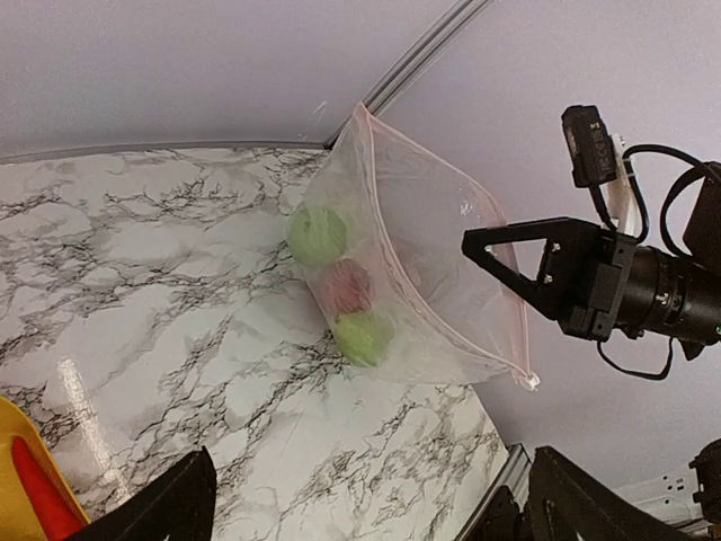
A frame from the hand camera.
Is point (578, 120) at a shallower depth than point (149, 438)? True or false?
true
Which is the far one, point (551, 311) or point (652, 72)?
point (652, 72)
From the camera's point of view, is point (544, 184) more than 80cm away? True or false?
false
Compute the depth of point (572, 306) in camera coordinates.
20.7cm
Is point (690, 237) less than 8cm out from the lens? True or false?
false
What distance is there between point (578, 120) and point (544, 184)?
38.4cm
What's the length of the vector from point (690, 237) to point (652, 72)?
41.5cm
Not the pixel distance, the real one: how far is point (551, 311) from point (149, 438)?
36.4cm
